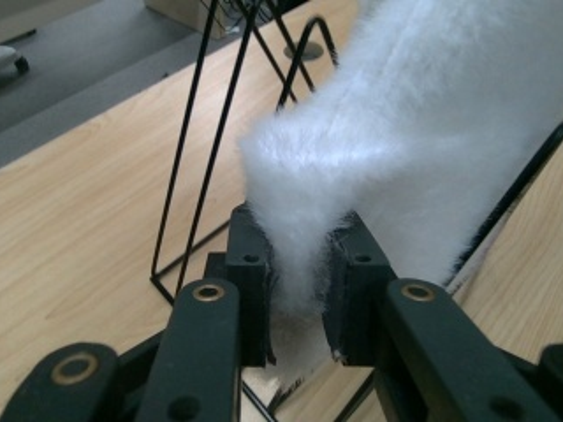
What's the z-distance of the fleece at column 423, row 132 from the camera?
about 0.098m

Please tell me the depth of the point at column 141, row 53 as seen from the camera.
about 1.598m

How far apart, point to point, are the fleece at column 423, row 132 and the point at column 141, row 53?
about 1.759m

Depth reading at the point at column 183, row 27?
about 1.734m

